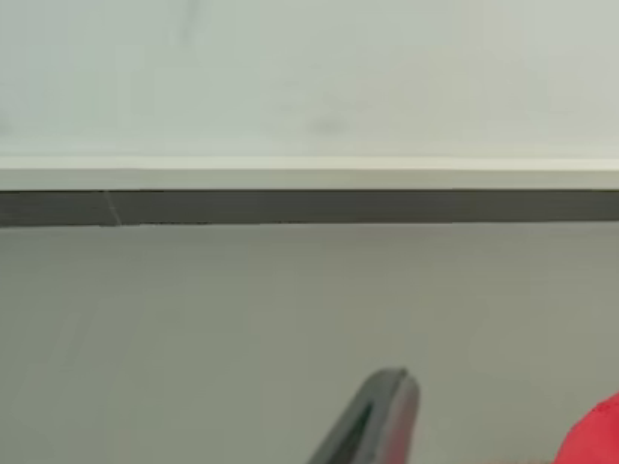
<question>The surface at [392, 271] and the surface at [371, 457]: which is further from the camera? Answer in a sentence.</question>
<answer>Of the surface at [392, 271] and the surface at [371, 457], the one with the larger depth is the surface at [392, 271].</answer>
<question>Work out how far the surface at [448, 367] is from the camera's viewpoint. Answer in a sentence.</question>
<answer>The surface at [448, 367] lies at roughly 22.9 in from the camera.</answer>
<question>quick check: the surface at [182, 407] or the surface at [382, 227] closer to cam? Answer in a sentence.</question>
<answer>Of the surface at [182, 407] and the surface at [382, 227], the camera is closer to the surface at [182, 407].</answer>
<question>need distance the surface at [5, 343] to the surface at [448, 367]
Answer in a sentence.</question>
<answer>The surface at [5, 343] and the surface at [448, 367] sit about 13.3 in from each other.</answer>
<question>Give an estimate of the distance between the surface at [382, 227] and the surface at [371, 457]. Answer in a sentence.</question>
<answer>Measured in 3D, the distance from the surface at [382, 227] to the surface at [371, 457] is 24.0 in.</answer>
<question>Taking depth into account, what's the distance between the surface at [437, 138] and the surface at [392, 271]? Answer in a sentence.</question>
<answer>The straight-line distance between the surface at [437, 138] and the surface at [392, 271] is 4.8 in.</answer>
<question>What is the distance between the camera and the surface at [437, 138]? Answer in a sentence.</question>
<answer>Relative to the camera, the surface at [437, 138] sits at a depth of 24.9 in.</answer>
